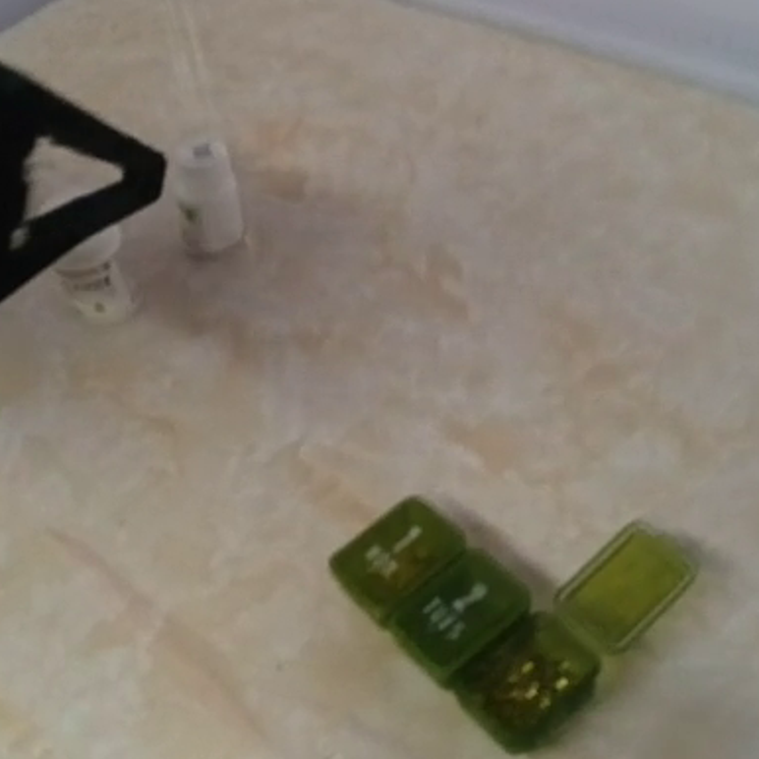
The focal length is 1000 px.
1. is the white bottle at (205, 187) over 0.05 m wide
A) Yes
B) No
B
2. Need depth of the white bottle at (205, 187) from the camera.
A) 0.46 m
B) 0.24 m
A
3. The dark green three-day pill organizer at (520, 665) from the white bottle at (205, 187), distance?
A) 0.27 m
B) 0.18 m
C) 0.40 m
A
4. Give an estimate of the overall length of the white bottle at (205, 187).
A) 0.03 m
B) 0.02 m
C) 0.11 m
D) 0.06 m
D
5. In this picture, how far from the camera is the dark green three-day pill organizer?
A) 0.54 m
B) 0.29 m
B
